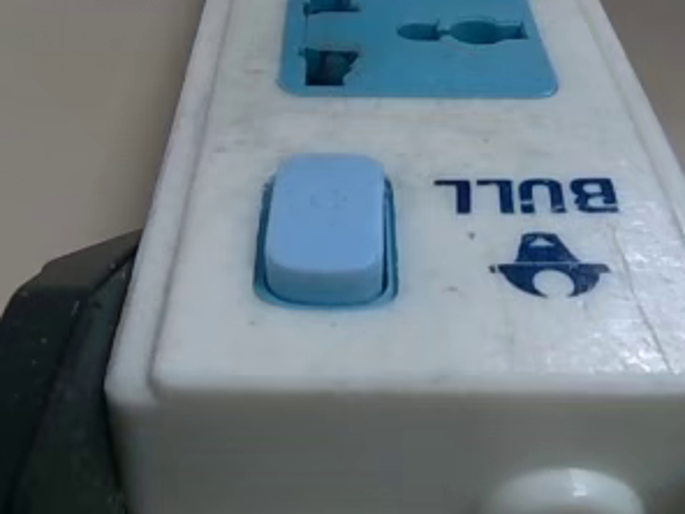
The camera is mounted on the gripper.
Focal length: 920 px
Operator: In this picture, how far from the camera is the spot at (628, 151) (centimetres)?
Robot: Roughly 10.0 centimetres from the viewpoint.
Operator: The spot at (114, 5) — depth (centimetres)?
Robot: 18.4 centimetres, roughly.
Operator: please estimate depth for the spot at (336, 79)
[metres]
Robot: It's about 0.118 metres away.
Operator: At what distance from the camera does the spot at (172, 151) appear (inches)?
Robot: I'd estimate 4.0 inches.
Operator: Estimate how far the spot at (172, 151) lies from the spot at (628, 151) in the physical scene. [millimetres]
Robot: Estimated: 50 millimetres.
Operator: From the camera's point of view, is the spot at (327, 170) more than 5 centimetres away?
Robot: yes
